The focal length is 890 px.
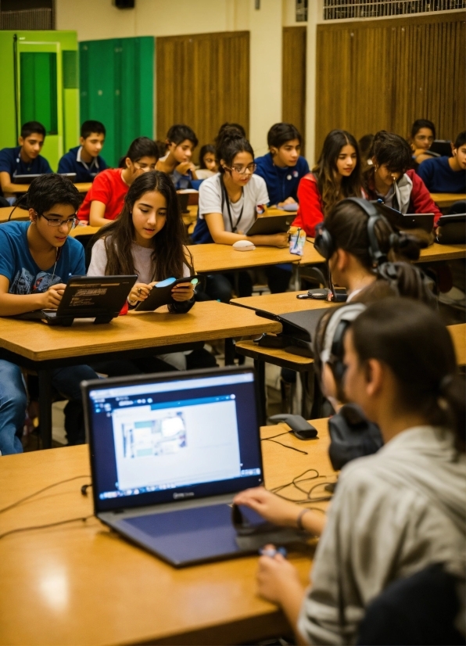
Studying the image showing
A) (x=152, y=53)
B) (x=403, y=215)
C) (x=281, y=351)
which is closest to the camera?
(x=281, y=351)

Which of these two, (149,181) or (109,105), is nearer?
(149,181)

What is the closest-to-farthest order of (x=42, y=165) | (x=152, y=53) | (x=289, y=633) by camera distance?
(x=289, y=633), (x=42, y=165), (x=152, y=53)

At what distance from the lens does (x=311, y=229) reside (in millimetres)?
5266

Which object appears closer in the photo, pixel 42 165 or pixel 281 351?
pixel 281 351

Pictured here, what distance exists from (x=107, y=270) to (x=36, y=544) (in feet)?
6.69

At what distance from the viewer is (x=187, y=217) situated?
623 centimetres

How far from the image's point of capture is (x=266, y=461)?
210cm

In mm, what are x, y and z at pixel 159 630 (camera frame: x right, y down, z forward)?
(-116, 481, 1395)

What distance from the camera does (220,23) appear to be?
381 inches

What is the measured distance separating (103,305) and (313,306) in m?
0.93

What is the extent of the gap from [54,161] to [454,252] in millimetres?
6168

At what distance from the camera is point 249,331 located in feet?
11.2

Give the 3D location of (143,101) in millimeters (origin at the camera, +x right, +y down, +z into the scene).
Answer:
(-1030, -2549, 10250)

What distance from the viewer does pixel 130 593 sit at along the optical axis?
1.50 m

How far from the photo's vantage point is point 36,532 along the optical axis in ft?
5.73

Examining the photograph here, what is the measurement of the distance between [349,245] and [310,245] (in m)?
2.97

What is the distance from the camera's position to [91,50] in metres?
10.3

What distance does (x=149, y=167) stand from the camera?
5.65 metres

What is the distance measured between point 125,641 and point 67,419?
2.32 metres

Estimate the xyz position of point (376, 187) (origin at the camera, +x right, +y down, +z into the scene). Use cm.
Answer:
(85, -80, 527)

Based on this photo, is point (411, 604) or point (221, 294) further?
point (221, 294)

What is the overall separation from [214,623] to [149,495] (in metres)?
0.41
